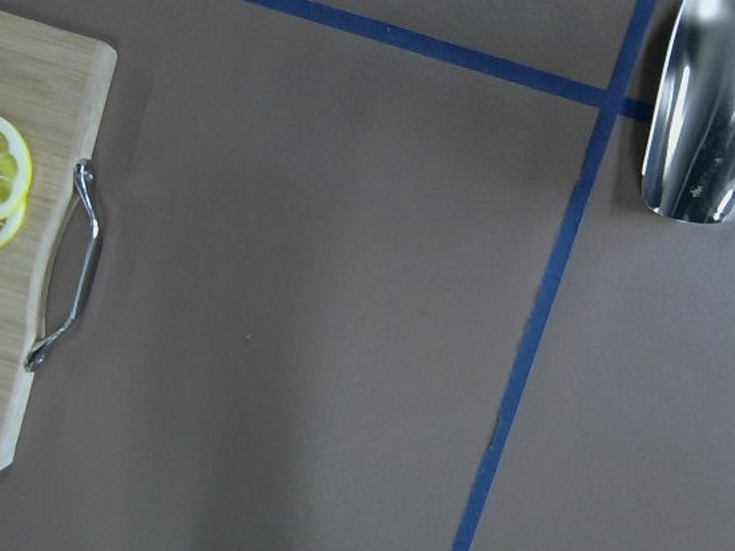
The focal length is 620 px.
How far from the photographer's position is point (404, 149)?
13.31 inches

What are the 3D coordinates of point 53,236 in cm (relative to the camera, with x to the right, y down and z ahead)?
(-16.8, -2.1, 32.8)

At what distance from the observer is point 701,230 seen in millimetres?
344

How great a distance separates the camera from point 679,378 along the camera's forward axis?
351mm

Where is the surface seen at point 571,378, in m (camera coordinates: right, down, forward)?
(0.116, 0.059, 0.349)

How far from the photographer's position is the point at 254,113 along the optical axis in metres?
0.335

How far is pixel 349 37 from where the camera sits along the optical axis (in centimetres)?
33.3

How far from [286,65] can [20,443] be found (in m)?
0.260

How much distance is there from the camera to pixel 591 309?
34.6 centimetres

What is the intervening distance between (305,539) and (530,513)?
13.1cm

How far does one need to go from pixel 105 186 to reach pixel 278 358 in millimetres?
134

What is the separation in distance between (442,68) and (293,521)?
26.8 centimetres

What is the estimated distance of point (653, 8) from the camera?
334 mm

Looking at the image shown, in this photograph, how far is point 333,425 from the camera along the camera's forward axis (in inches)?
13.76

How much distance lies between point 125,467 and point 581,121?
321 millimetres

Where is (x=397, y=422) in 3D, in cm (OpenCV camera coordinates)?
(1.7, 8.4, 35.0)

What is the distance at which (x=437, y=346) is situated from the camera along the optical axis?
347 millimetres

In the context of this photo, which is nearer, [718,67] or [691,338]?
[718,67]

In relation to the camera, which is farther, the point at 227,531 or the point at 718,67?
the point at 227,531

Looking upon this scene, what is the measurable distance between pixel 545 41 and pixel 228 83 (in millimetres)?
172
